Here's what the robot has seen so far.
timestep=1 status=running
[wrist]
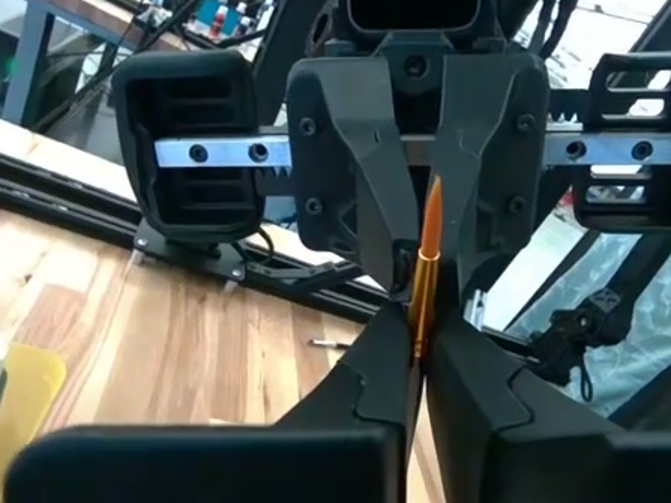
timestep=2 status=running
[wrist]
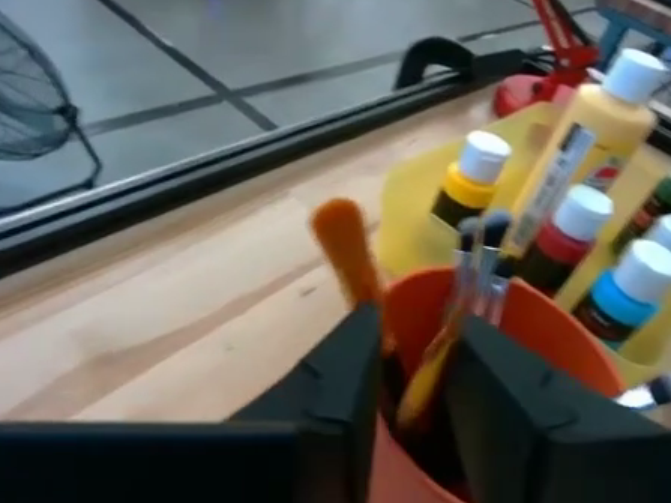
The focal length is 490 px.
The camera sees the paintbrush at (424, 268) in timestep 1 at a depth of 92mm.
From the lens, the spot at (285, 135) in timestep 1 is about 165mm away.
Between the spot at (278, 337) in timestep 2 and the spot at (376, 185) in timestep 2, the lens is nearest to the spot at (278, 337) in timestep 2.
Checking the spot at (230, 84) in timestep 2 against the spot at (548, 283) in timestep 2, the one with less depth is the spot at (548, 283) in timestep 2.
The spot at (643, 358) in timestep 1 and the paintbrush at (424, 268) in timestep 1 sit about 2364mm from each other.
